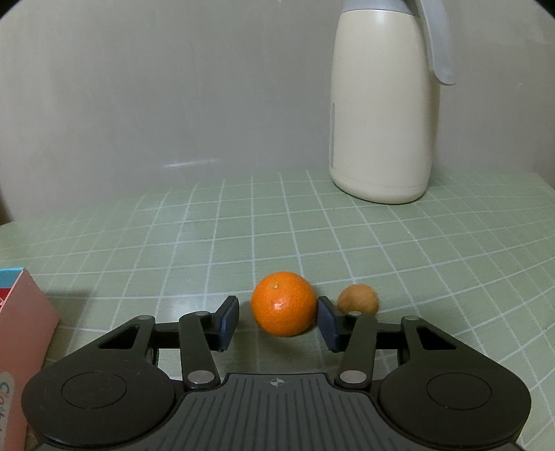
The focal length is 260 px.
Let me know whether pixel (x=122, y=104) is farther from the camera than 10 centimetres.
Yes.
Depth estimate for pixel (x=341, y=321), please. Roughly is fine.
The camera is 10 centimetres from pixel (x=341, y=321).
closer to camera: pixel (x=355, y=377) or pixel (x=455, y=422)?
Pixel (x=455, y=422) is closer to the camera.
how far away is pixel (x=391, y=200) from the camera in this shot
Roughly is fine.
Somewhere near 27 centimetres.
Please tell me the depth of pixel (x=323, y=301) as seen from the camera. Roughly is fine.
Its depth is about 13 centimetres.
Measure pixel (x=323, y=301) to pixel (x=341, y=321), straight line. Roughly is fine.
It comes to 3 centimetres.
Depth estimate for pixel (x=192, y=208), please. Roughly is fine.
It's roughly 29 centimetres from the lens.
